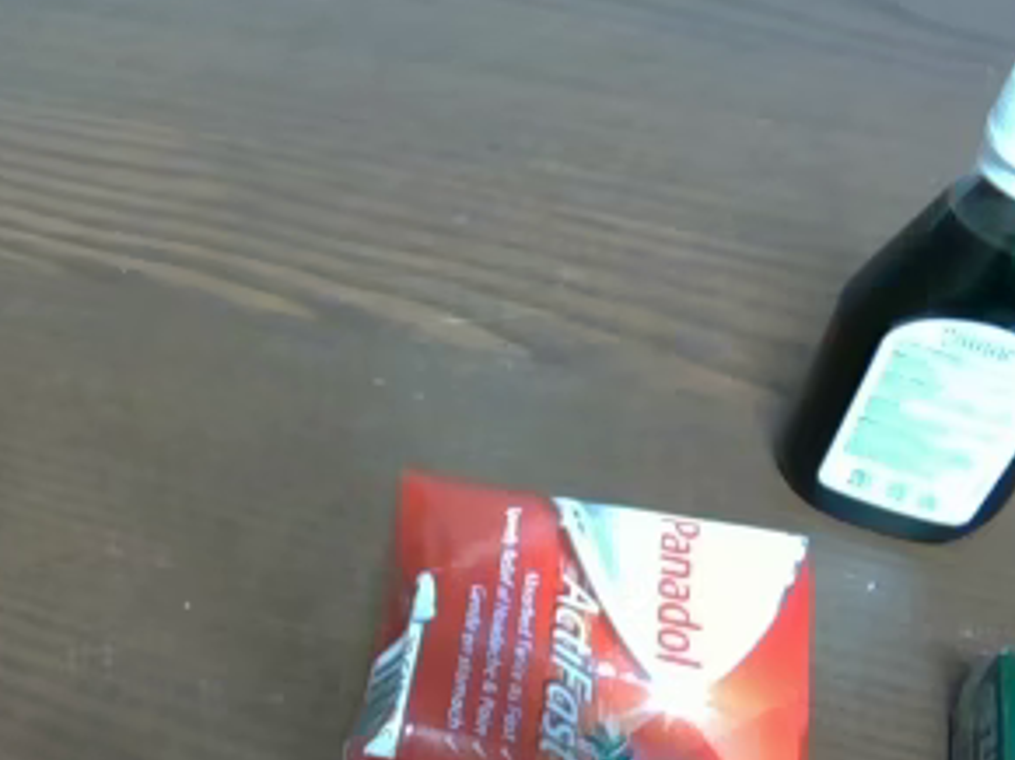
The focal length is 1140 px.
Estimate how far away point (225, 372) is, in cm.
30.4
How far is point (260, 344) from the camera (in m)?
0.311
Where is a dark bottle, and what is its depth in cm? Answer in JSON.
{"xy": [957, 362], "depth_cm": 23.1}
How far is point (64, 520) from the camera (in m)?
0.272
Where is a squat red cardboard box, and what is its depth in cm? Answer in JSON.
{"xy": [575, 747], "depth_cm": 20.0}
